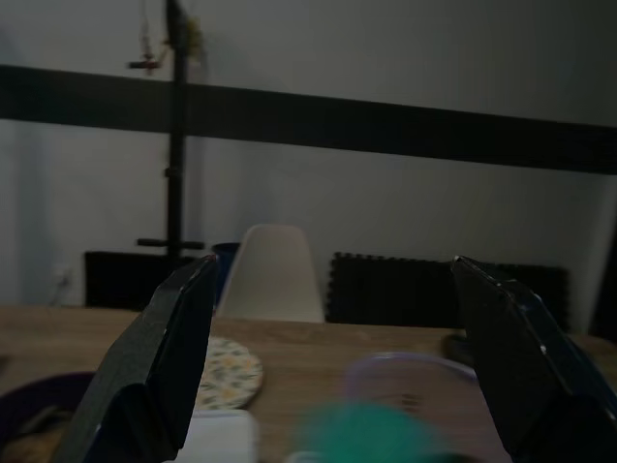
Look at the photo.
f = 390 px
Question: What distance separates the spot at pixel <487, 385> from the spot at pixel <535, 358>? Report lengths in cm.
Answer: about 1.9 cm

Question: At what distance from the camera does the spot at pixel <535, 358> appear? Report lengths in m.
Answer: about 0.069 m

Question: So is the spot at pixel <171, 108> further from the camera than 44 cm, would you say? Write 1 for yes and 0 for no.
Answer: 1

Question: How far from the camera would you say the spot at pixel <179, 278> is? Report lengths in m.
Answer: about 0.084 m

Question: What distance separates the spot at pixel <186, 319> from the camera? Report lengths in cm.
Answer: about 7.6 cm

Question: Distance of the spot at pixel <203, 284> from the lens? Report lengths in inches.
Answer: about 3.5 in

